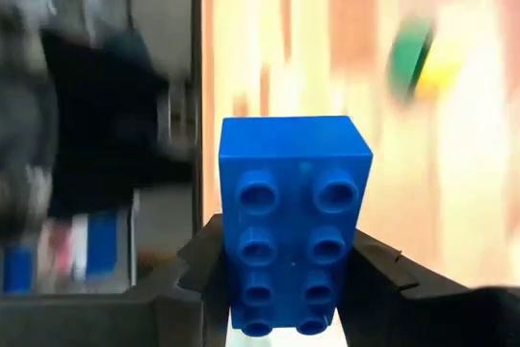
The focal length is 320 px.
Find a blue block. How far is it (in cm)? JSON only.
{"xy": [296, 160], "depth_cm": 6.6}
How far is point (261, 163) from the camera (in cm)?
6.7
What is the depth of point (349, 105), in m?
0.302
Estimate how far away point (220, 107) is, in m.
0.408
